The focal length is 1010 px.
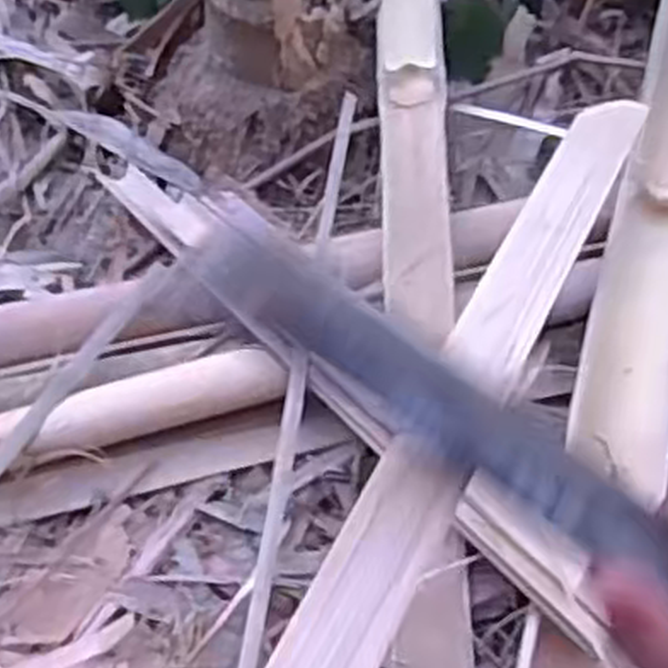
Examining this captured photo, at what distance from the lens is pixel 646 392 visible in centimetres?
68.2

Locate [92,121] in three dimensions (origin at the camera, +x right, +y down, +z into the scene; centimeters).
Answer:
(-22.3, -19.7, 91.3)

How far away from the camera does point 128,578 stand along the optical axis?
0.673 meters

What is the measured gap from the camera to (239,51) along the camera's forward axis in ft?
2.634

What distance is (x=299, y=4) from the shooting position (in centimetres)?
77.9

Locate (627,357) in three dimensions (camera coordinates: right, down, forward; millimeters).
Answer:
(199, 14, 701)

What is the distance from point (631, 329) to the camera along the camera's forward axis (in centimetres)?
70.6

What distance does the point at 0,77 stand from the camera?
962 millimetres

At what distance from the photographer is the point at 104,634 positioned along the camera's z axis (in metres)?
0.649

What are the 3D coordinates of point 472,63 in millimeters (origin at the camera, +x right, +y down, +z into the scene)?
(119, -234, 864)

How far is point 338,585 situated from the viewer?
259 millimetres

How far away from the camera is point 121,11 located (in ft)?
3.279
